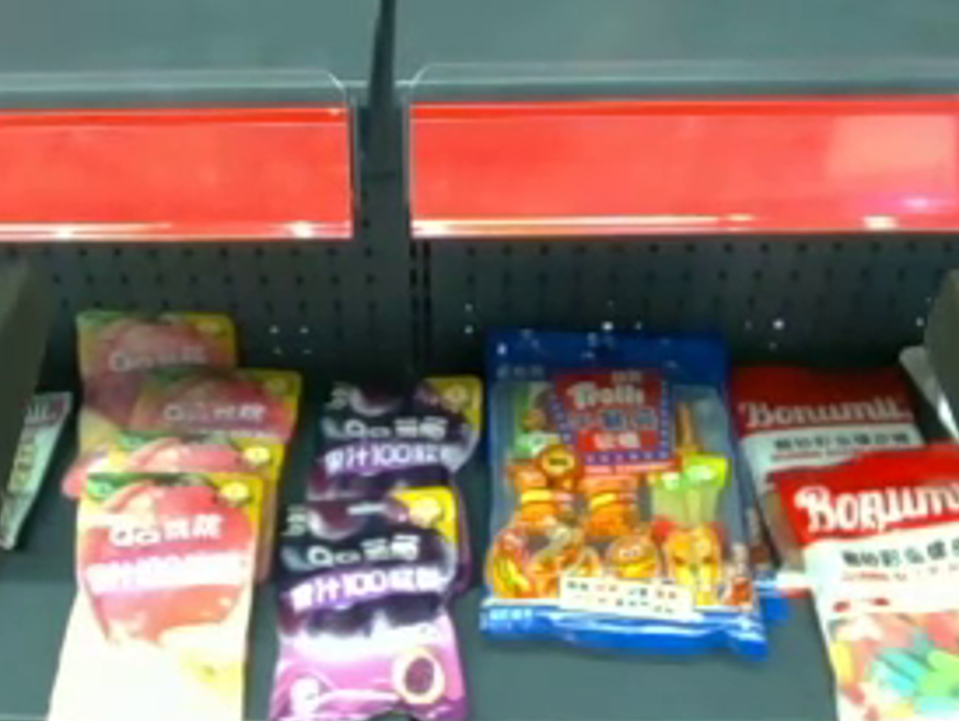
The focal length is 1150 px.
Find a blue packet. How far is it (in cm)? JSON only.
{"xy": [624, 572], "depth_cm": 65.8}
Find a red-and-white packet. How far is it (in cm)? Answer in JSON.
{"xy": [943, 666], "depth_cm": 63.2}
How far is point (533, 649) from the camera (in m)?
0.654
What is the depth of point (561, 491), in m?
0.695
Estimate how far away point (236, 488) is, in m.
0.704
